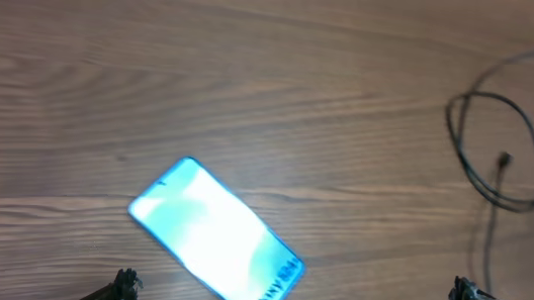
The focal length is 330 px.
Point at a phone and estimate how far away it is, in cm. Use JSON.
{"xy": [209, 230], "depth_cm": 29.8}
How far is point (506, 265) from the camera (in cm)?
42.9
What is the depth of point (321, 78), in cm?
39.5
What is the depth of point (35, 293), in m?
0.249
